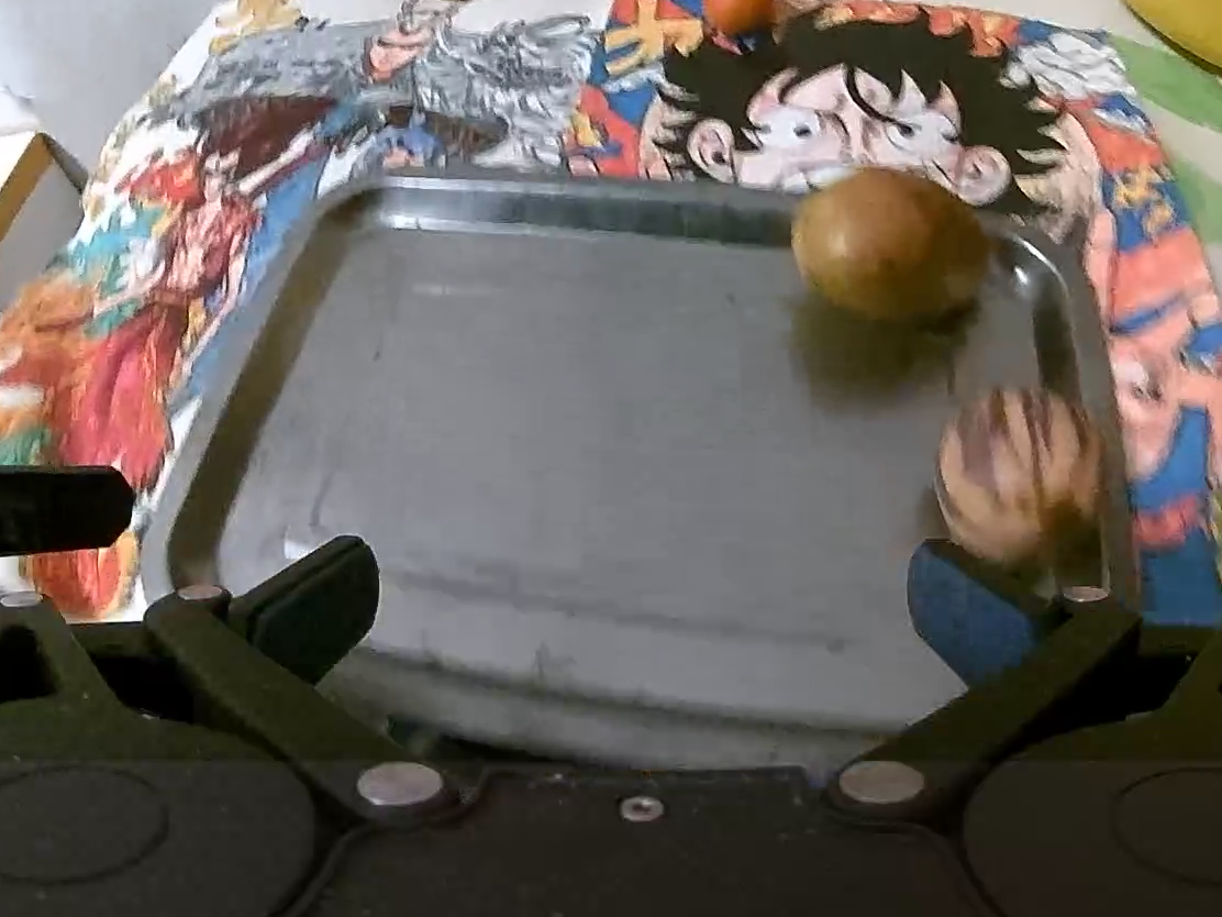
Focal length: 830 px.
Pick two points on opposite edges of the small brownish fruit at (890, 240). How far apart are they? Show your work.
Actual span ~ 4.9 cm
Edge pixels: (871, 318), (907, 173)
Span in pixels = sqrt((907 - 871)**2 + (318 - 173)**2) = 149 px
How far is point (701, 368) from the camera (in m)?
0.278
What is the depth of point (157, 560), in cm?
22.9
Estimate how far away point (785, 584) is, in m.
0.232
